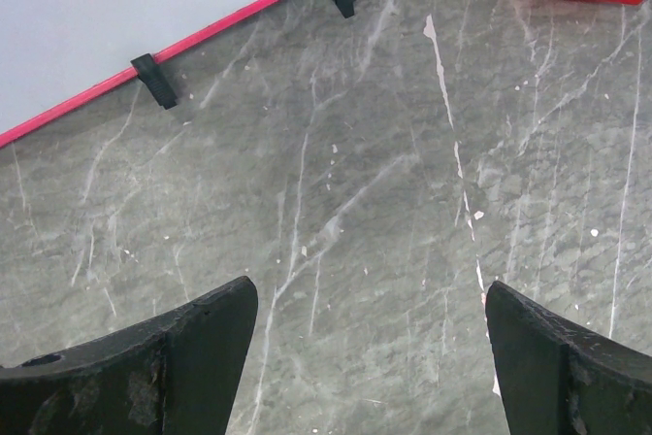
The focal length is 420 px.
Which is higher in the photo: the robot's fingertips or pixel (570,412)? the robot's fingertips
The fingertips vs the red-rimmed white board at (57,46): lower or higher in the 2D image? lower
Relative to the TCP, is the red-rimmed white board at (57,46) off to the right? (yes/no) no
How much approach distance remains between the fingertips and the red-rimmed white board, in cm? 17 cm
